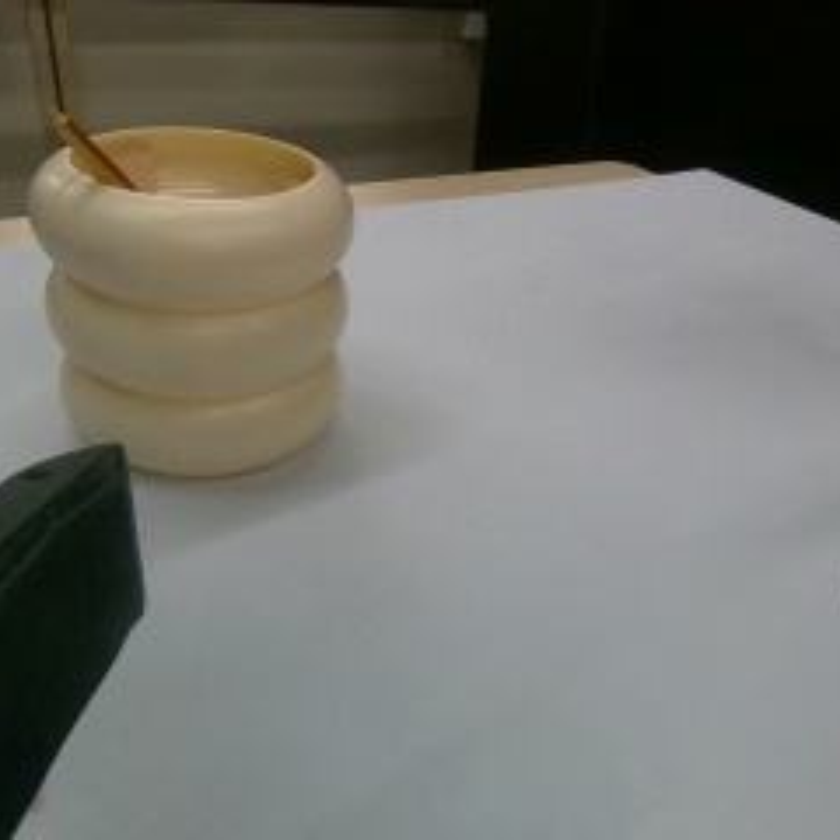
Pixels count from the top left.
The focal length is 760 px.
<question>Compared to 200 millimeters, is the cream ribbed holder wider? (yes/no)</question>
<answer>No.</answer>
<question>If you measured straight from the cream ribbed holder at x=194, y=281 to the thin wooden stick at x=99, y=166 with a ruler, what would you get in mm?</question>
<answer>41 millimeters.</answer>
